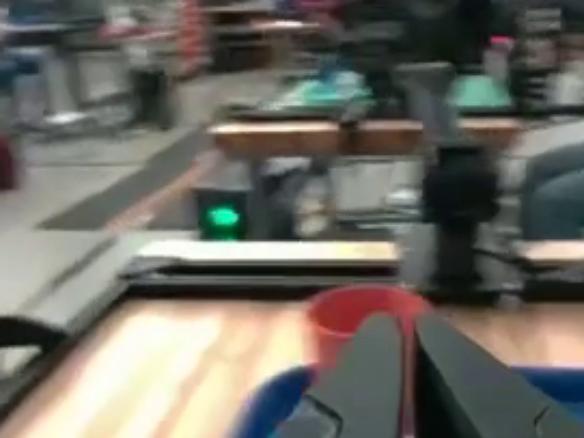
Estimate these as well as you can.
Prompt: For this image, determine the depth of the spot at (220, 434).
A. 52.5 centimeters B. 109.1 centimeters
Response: A.

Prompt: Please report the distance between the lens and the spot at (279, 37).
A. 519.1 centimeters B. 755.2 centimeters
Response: A.

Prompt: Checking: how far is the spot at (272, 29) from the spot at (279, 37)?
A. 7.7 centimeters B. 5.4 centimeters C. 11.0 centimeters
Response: A.

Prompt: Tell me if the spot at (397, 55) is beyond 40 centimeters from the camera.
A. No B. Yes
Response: B.

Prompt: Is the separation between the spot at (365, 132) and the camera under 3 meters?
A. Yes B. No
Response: A.

